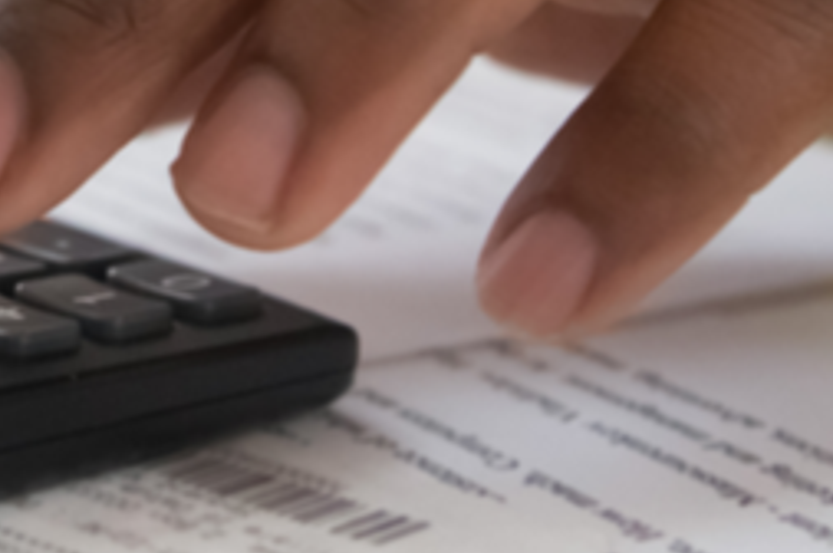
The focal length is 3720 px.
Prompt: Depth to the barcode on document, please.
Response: 14.2 in.

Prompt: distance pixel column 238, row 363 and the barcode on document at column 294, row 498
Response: 0.6 in.

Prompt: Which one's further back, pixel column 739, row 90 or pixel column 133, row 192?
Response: Pixel column 133, row 192.

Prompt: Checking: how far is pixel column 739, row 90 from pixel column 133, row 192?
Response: 4.5 in.

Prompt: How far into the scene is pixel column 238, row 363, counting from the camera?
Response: 14.5 in.

